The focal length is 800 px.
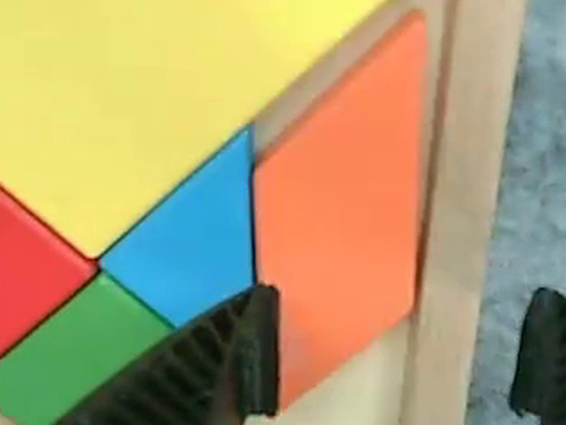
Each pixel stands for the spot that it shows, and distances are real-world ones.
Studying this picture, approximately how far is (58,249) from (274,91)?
0.045m

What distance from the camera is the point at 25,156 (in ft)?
0.410

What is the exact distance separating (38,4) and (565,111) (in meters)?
0.081

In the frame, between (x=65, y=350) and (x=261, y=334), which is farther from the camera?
(x=65, y=350)

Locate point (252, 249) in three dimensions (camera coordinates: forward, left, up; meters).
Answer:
(0.132, 0.005, -0.006)

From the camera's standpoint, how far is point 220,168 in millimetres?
124

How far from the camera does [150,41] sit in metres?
0.115

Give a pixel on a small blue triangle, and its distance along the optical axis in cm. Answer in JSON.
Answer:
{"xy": [183, 249], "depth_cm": 13.1}

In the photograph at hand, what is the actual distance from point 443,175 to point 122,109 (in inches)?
1.98

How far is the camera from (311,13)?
0.111 meters

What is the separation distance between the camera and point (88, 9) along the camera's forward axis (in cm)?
11.4

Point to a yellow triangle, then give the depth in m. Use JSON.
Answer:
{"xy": [102, 70], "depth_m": 0.118}

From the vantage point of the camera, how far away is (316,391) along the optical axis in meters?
0.152

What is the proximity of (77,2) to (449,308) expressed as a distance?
7.6 cm

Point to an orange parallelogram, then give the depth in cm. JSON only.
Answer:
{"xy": [343, 204], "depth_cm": 12.7}

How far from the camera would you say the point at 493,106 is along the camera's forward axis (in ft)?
0.385

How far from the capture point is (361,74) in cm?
11.7

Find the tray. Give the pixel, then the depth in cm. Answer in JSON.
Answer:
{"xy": [481, 88], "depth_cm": 11.7}

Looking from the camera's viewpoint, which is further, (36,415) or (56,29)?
(36,415)

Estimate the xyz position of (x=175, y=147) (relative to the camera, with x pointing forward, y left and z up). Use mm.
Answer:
(123, 16, 10)
